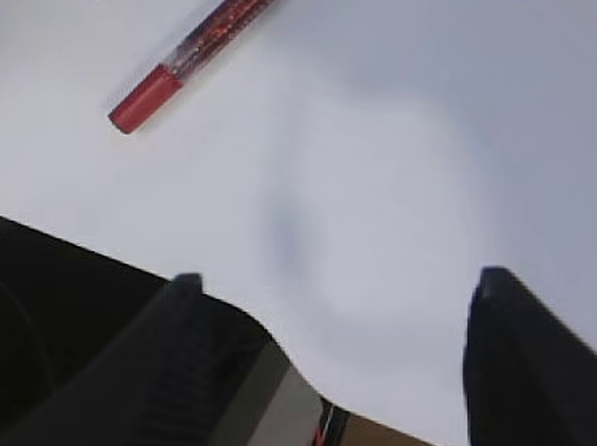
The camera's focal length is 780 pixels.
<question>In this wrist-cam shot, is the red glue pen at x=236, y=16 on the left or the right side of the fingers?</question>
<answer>Left</answer>
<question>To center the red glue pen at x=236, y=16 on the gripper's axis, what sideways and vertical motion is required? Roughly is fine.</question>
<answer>Left: 4 cm, down: 2 cm</answer>
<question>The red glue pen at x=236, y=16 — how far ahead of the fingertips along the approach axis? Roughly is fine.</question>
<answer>22 cm</answer>
